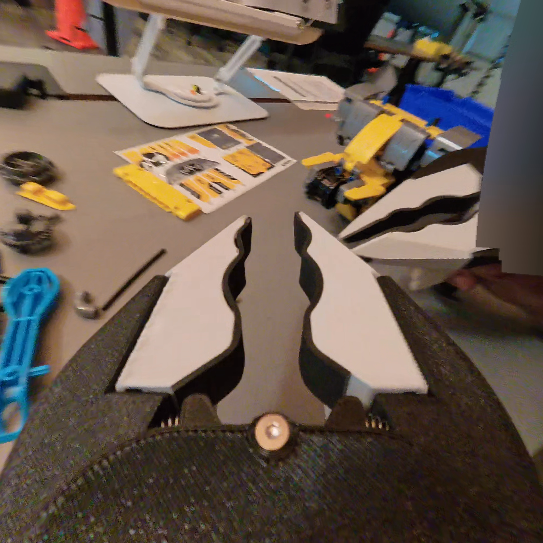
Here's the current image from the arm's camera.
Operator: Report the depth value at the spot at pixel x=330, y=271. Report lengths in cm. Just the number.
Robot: 9.7
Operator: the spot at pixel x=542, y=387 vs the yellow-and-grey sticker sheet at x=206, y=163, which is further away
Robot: yellow-and-grey sticker sheet at x=206, y=163
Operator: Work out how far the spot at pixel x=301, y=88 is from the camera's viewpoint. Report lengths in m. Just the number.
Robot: 0.657
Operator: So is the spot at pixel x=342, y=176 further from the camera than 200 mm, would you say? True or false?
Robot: true
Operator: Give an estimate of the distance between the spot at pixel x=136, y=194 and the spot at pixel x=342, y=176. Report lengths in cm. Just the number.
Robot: 19.6
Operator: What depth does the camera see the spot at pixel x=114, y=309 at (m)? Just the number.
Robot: 0.197
